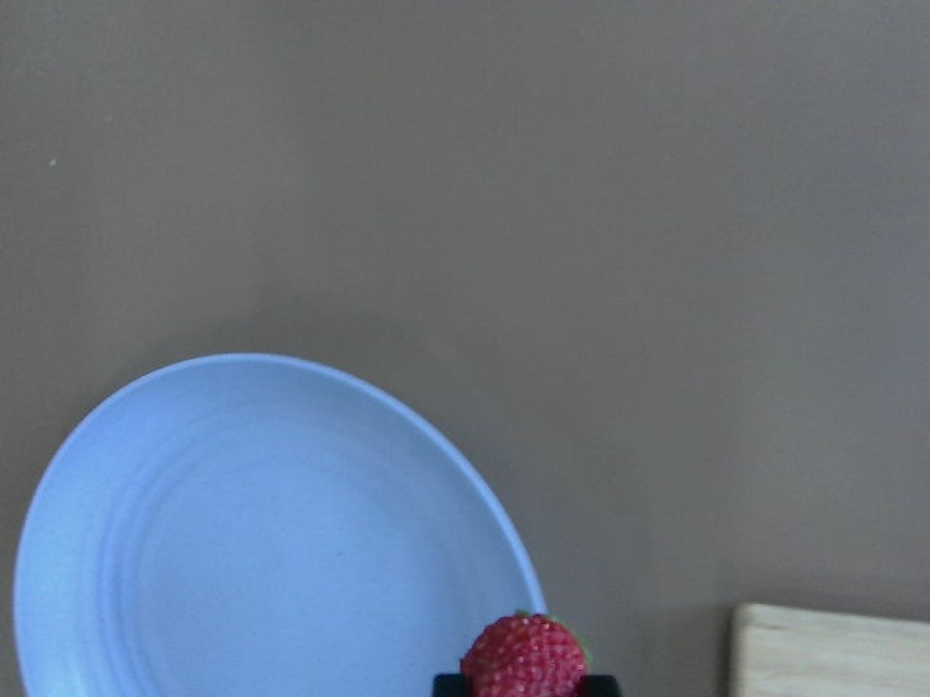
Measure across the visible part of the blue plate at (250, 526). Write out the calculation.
Physical span ≈ 19.6 cm
Opposite edges: (25, 525), (512, 525)
Span in the image = 512 - 25 = 487 px
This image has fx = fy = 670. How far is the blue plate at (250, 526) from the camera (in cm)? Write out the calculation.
Distance from the camera = focal length · physical span / span in the image = 670 · 19.6 / 487 = 27.0 cm
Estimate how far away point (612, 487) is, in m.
0.243
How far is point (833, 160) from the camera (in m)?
0.222
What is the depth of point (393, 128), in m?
0.257
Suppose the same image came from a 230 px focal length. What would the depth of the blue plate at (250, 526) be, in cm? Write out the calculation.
Distance from the camera = focal length · physical span / span in the image = 230 · 19.6 / 487 = 9.3 cm
